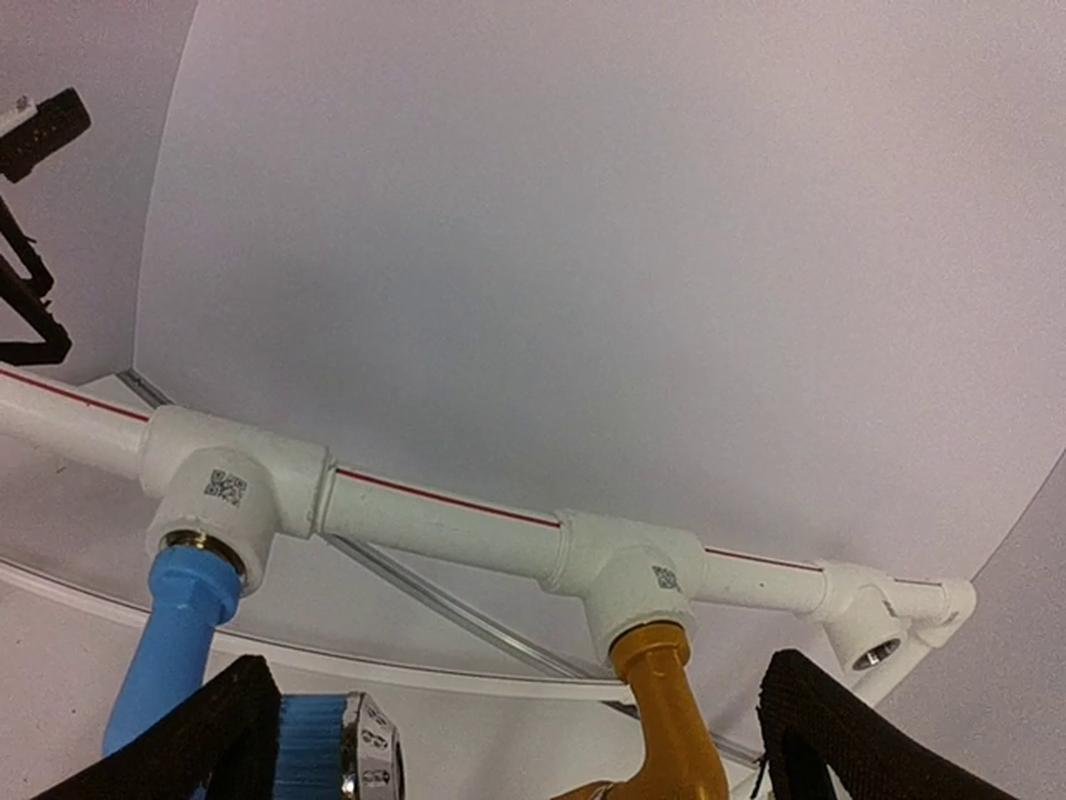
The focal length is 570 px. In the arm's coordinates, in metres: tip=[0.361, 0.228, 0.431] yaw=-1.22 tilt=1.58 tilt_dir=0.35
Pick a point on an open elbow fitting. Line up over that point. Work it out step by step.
Open elbow fitting: at (875, 642)
Going straight down, the gripper lands: below the picture
Gap right in the picture ≈ 0.197 m
Gap up in the picture ≈ 0.087 m
Picture right, in the arm's axes = (cos(yaw), sin(yaw)) = (cos(-1.22), sin(-1.22)) = (0.344, -0.939)
Picture up, in the arm's axes = (-sin(yaw), cos(yaw)) = (0.939, 0.344)
Move = gap right * picture right + gap up * picture up = 0.197 * (0.344, -0.939) + 0.087 * (0.939, 0.344) = (0.149, -0.155) m
New position = tip + move = (0.361, 0.228) + (0.149, -0.155) = (0.510, 0.073) m
Distance to move = sqrt(0.149^2 + (-0.155)^2) = 0.215 m
Lined up already (within 0.02 m)? 0.215 >= 0.02, so no
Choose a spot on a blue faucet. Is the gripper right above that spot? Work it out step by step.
Blue faucet: at (177, 642)
Going straight down, the gripper lands: below the picture
Gap right in the picture ≈ -0.076 m
Gap up in the picture ≈ 0.017 m
Picture right, in the arm's axes = (cos(yaw), sin(yaw)) = (cos(-1.22), sin(-1.22)) = (0.344, -0.939)
Picture up, in the arm's axes = (-sin(yaw), cos(yaw)) = (0.939, 0.344)
Move = gap right * picture right + gap up * picture up = -0.076 * (0.344, -0.939) + 0.017 * (0.939, 0.344) = (-0.010, 0.077) m
New position = tip + move = (0.361, 0.228) + (-0.010, 0.077) = (0.351, 0.305) m
Distance to move = sqrt((-0.010)^2 + 0.077^2) = 0.078 m
Lined up (within 0.02 m)? 0.078 >= 0.02, so no
